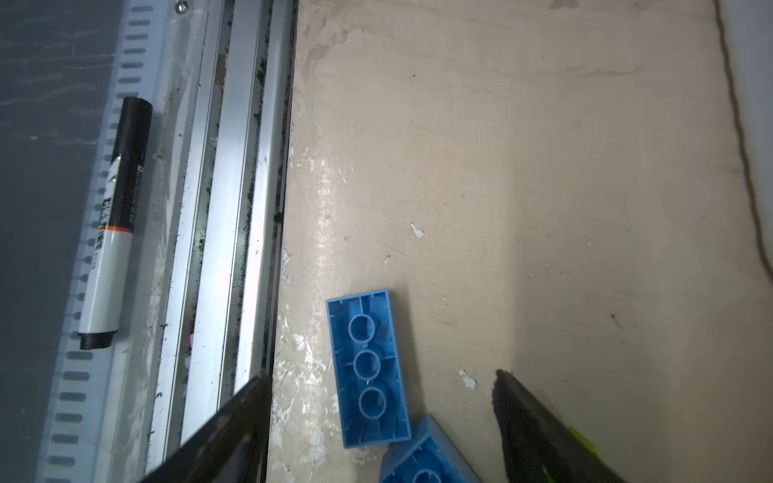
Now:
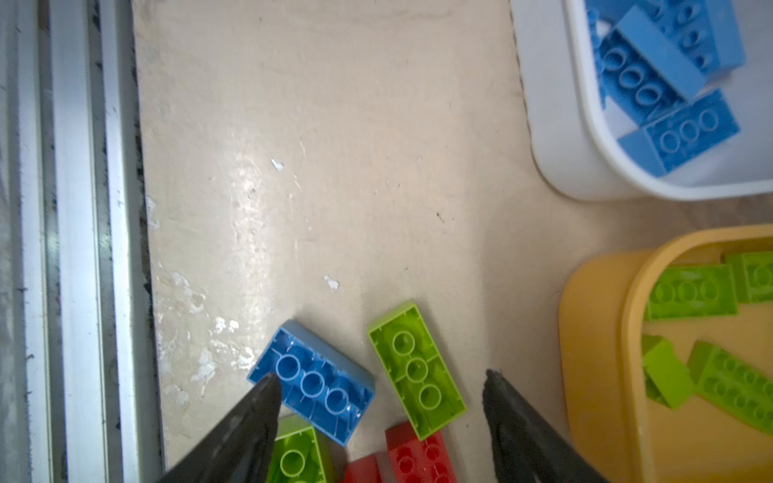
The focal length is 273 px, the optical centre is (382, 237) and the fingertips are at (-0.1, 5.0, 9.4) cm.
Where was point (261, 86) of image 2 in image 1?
[408, 145]
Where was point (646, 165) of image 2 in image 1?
out of view
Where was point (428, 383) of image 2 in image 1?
out of view
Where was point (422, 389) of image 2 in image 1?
out of view
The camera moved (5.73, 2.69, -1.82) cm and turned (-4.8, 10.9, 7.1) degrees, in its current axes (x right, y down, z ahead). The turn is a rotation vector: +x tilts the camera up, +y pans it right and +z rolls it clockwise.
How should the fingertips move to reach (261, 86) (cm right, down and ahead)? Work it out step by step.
Match in image 1: (408, 145)
Lens distortion: small
With the camera's turn undone = (408, 145) rotated by (4.8, -10.9, -7.1) degrees = (343, 119)
Disparity in x = 343 - 261 = 82 px
Pixels from centre = 343 - 382 = -39 px
Depth = (focal length * move right - pixels from centre * move ahead) / disparity = (273 * 5.73 - (-39) * (-1.82)) / 82 = (1564.29 - 70.98) / 82 = 1493.31 / 82 = 18.2 cm
Right of the camera: about -8.1 cm
Down from the camera: about -9.5 cm
Offset = (right, down, depth) - fingertips = (-8.1, -9.5, 18.2) - (-0.1, 5.0, 9.4) = (-8.0, -14.5, 8.8) cm
Would the fingertips close on that exact spot? no
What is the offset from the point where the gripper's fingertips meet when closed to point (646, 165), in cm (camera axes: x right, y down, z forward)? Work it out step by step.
Match in image 1: out of view, so can't triangulate
Depth by eye: about 17.2 cm
Right of the camera: about 16.8 cm
Down from the camera: about -4.3 cm
Offset = (right, down, depth) - fingertips = (16.8, -4.3, 17.2) - (-0.1, 5.0, 9.4) = (16.9, -9.3, 7.8) cm
Would the fingertips close on that exact spot? no
